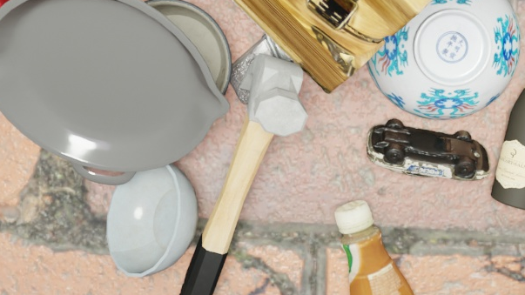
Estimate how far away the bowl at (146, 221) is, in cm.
72.3
